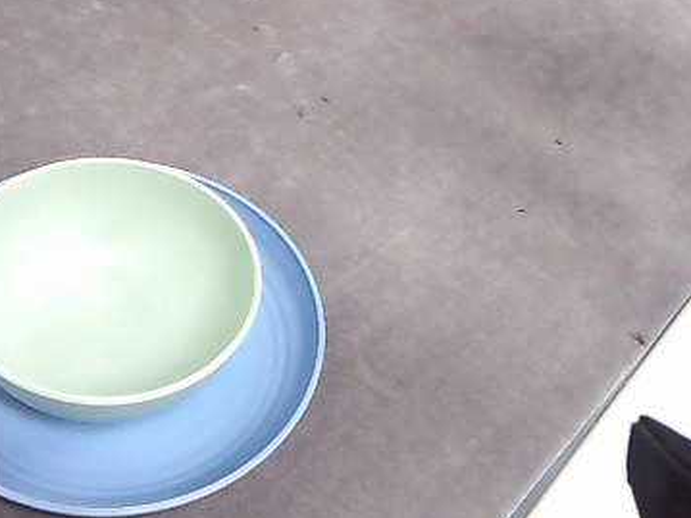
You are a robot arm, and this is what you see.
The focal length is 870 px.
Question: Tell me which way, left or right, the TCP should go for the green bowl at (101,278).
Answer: left

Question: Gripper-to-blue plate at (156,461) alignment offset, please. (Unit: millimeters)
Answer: 71 mm to the left / 163 mm down

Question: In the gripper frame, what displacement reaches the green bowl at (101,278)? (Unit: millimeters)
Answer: 108 mm to the left / 106 mm down / 306 mm forward

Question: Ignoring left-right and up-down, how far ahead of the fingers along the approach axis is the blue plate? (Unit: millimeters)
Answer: 231 mm

